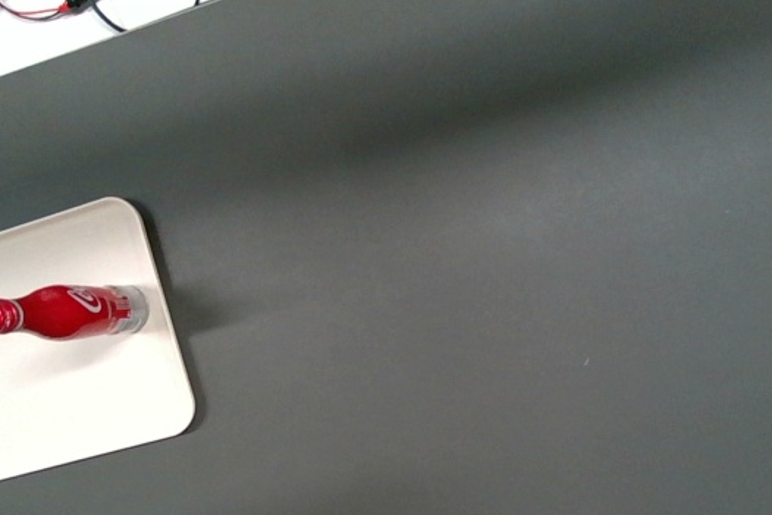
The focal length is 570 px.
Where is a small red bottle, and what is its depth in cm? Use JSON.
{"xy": [62, 313], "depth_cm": 48.6}
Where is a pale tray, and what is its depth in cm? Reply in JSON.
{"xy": [50, 401], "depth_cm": 63.4}
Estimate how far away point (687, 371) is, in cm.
56.0
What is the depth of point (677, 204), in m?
0.55
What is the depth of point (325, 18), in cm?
56.7
